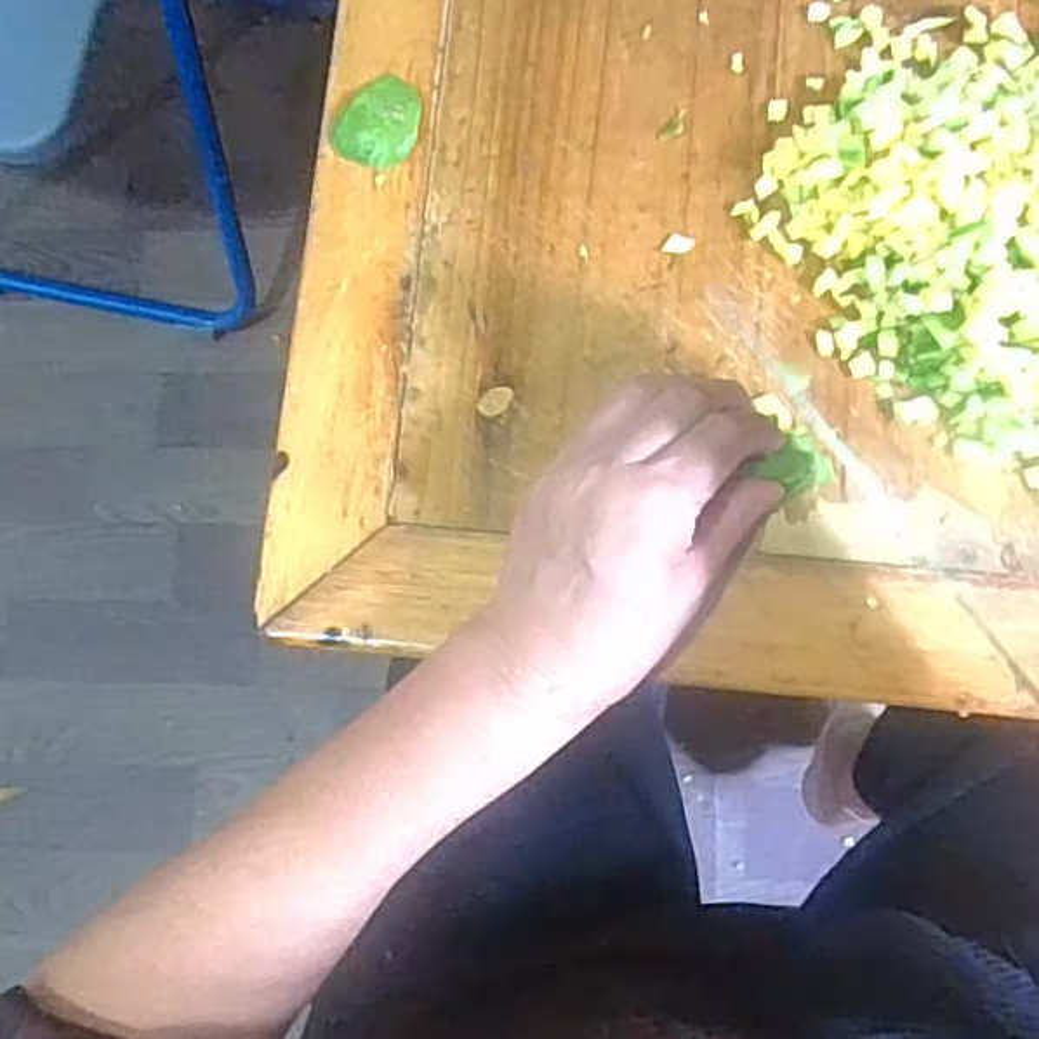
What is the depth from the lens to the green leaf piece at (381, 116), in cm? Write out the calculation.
Edge pixels: (381, 75), (381, 170)
Physical span across the line of sight ≈ 4.2 cm
Span in pixels = 170 − 75 = 95 px
Focal length ≈ 970 px
Depth = focal length × physical span ÷ span in pixels = 970 × 4.2 ÷ 95 = 42.9 cm
